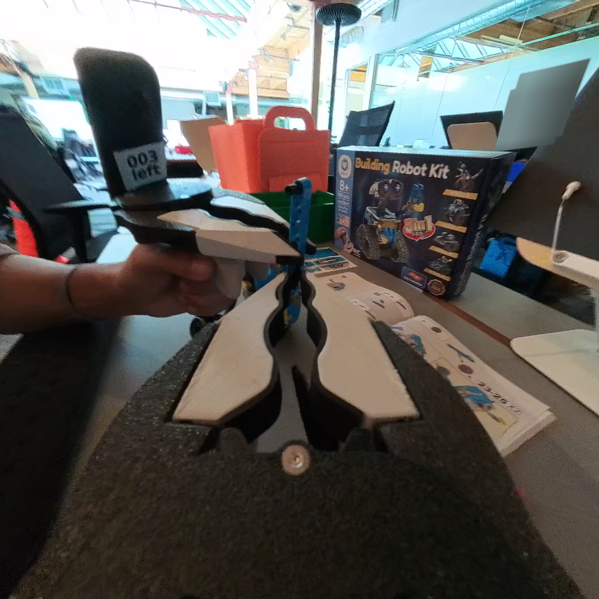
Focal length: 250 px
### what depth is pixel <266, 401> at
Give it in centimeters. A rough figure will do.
Maybe 7 cm.

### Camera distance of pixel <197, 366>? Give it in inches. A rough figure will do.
Close to 3 in.

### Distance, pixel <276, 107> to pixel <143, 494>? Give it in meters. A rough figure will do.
approx 0.87 m

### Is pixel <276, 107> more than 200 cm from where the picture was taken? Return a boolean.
False

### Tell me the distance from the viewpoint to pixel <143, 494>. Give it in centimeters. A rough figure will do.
Somewhere near 5 cm.

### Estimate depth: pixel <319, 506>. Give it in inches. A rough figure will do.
It's about 2 in away.

